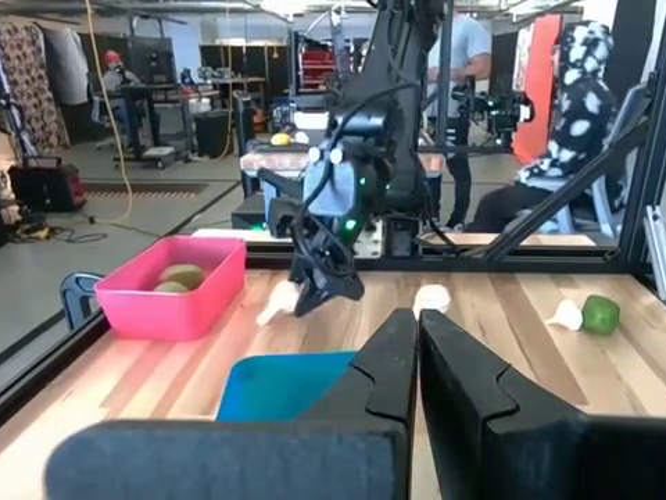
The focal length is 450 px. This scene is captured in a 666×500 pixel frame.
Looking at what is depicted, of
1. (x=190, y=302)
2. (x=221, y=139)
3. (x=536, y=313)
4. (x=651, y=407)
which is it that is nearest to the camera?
(x=651, y=407)

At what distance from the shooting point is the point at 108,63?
15.809ft

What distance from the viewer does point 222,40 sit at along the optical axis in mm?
4834

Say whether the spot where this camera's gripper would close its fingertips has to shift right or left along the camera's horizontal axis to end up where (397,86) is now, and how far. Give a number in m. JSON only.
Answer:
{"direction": "right", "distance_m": 0.054}

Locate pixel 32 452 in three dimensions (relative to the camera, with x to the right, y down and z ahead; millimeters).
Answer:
(-249, 169, 398)

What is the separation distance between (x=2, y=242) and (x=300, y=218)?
154.06 inches

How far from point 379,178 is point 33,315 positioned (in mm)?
2642

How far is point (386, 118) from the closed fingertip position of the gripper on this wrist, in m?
0.406

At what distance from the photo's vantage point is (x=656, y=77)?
56.2 cm

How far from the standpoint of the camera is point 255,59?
4880 mm

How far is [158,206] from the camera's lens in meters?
4.234

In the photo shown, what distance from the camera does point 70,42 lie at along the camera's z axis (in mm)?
4611

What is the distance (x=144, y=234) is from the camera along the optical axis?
365.0cm

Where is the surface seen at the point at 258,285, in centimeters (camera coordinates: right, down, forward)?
(-10.8, 5.3, 68.2)

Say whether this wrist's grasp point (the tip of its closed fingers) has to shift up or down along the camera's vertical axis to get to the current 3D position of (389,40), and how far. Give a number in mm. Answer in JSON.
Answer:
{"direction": "up", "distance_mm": 273}

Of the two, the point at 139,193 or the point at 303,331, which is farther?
the point at 139,193

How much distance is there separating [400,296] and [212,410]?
29.8 cm

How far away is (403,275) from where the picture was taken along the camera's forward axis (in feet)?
2.272

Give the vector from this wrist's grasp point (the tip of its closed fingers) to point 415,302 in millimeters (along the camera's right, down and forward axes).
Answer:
(85, 47, 460)

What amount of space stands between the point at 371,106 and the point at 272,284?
0.315 metres

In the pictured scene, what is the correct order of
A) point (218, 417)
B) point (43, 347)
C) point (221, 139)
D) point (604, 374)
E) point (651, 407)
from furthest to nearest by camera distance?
point (221, 139) > point (43, 347) > point (604, 374) > point (651, 407) > point (218, 417)

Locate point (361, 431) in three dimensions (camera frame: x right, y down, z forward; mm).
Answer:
(2, 14, 35)

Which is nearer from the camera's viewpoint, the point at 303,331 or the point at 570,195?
the point at 303,331

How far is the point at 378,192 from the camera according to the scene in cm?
49.6

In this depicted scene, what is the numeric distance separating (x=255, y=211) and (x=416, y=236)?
1644 mm

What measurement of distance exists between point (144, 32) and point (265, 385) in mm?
5299
